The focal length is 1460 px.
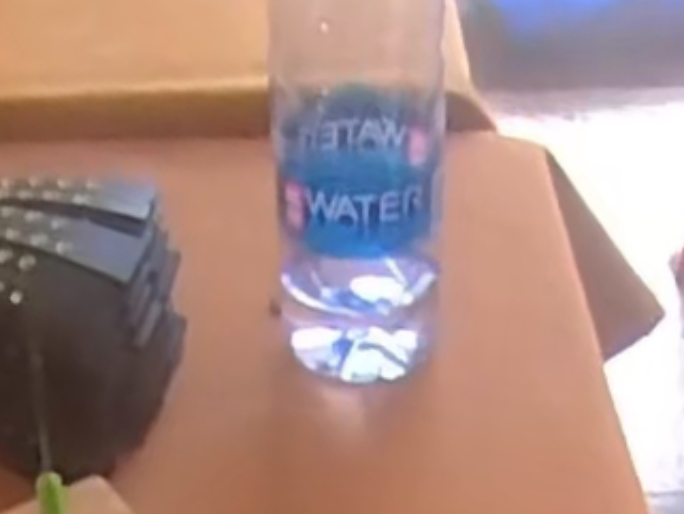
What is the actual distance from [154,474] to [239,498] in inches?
1.53

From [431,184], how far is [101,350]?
0.452ft

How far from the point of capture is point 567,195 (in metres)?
0.777

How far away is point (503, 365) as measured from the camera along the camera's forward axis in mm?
614

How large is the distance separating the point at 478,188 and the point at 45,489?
1.231 feet

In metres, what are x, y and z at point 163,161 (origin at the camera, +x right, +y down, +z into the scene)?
(-0.094, -0.050, 0.774)

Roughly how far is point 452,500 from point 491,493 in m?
0.015

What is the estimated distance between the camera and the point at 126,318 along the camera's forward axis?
532mm

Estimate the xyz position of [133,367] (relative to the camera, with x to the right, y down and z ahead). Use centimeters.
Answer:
(-7.5, 4.0, 53.1)

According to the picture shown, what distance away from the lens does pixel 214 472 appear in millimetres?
550

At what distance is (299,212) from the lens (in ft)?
1.787

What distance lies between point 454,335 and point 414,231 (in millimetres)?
98

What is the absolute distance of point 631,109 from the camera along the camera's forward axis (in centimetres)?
286.3

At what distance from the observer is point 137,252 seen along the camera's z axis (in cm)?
54.8

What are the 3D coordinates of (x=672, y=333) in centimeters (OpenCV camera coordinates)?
(45.7, 10.6, 201.3)

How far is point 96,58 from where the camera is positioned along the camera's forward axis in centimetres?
88.2

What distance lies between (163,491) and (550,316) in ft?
0.695

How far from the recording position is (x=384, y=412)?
56.8 cm
